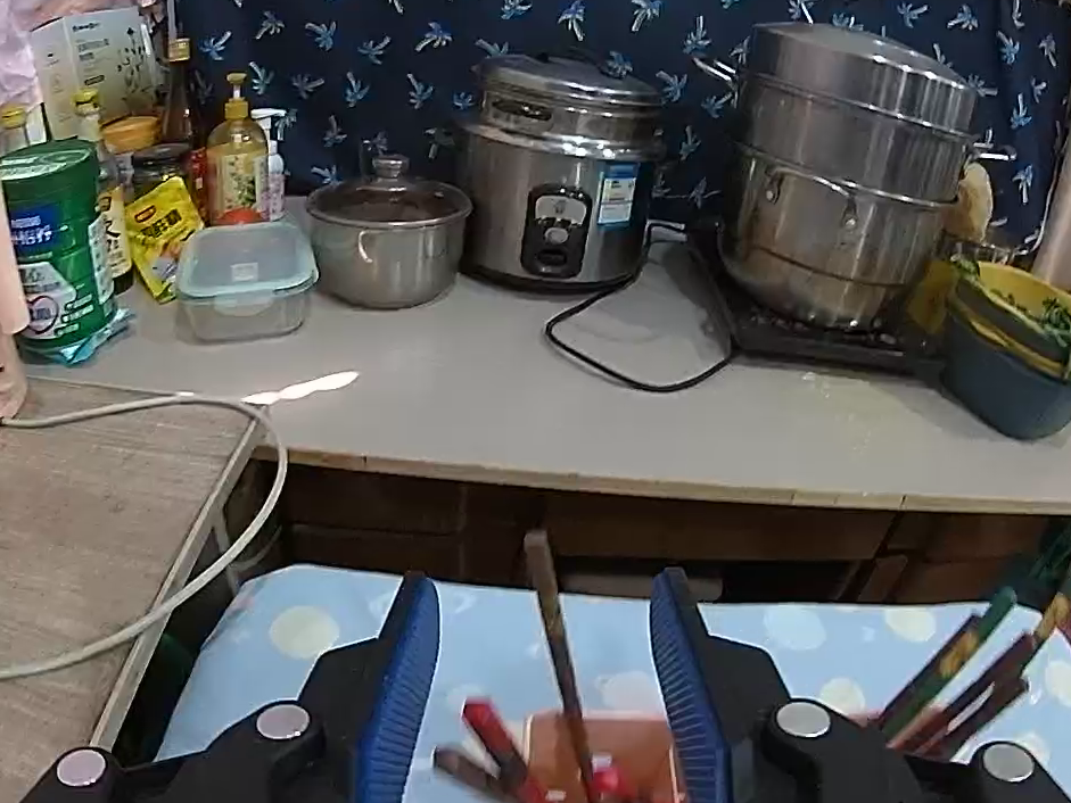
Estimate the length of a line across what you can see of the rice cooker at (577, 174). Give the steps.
True span ~ 22.7 cm
Edges: (460, 174), (653, 174)
Span in pixels = 653 - 460 = 193 px
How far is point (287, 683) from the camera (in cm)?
40.2
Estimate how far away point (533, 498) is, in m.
0.73
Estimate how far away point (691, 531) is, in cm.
74.5
